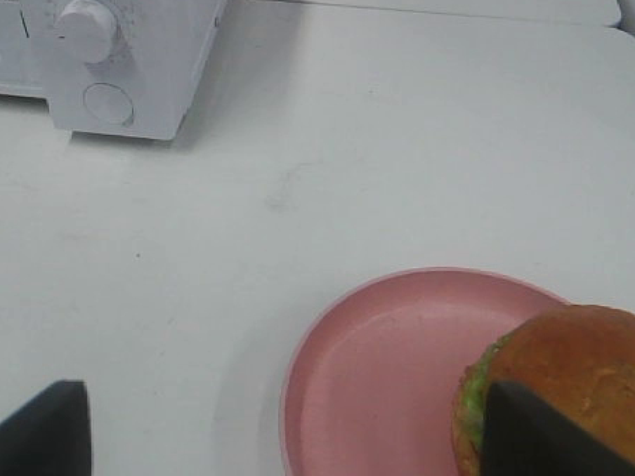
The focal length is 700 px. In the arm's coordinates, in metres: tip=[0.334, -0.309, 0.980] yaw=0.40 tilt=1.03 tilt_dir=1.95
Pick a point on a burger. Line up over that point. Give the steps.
Burger: pixel (618, 375)
Where the gripper would land: below the picture
Offset right in the picture ≈ 0.145 m
Offset up in the picture ≈ 0.087 m
Picture right, in the arm's axes = (cos(yaw), sin(yaw)) = (cos(0.40), sin(0.40)) = (0.921, 0.389)
Picture up, in the arm's axes = (-sin(yaw), cos(yaw)) = (-0.389, 0.921)
Move = offset right × picture right + offset up × picture up = 0.145 × (0.921, 0.389) + 0.087 × (-0.389, 0.921) = (0.100, 0.137) m
Goal = tip + move = (0.334, -0.309) + (0.100, 0.137) = (0.434, -0.172) m
Distance to move = √(0.100² + 0.137²) = 0.170 m
Lined up before the move (within 0.02 m)? 0.170 ≥ 0.02, so no
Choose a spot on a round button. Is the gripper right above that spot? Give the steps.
Round button: pixel (107, 101)
Where the gripper would land: below the picture
Offset right in the picture ≈ -0.116 m
Offset up in the picture ≈ 0.344 m
Picture right, in the arm's axes = (cos(yaw), sin(yaw)) = (cos(0.40), sin(0.40)) = (0.921, 0.389)
Picture up, in the arm's axes = (-sin(yaw), cos(yaw)) = (-0.389, 0.921)
Move = offset right × picture right + offset up × picture up = -0.116 × (0.921, 0.389) + 0.344 × (-0.389, 0.921) = (-0.241, 0.272) m
Goal = tip + move = (0.334, -0.309) + (-0.241, 0.272) = (0.093, -0.037) m
Distance to move = √((-0.241)² + 0.272²) = 0.363 m
Lined up (within 0.02 m)? 0.363 ≥ 0.02, so no
